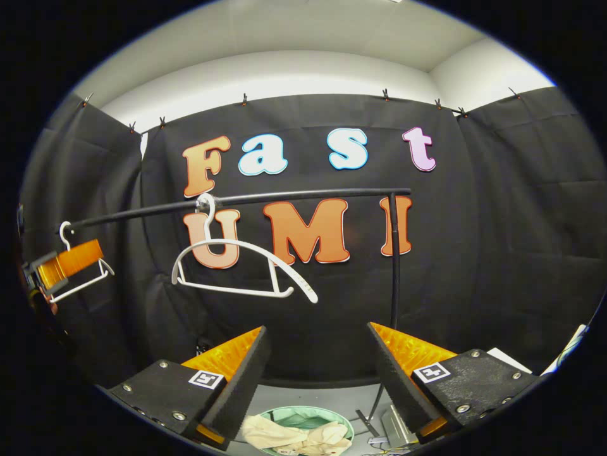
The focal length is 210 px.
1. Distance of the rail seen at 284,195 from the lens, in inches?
15.6 in
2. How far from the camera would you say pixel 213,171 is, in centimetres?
95.8 cm
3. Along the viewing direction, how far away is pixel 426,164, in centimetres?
91.2 cm
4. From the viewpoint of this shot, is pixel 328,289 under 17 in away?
nope
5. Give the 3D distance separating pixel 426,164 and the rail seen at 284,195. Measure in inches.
37.1 in
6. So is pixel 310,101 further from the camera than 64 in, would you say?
nope
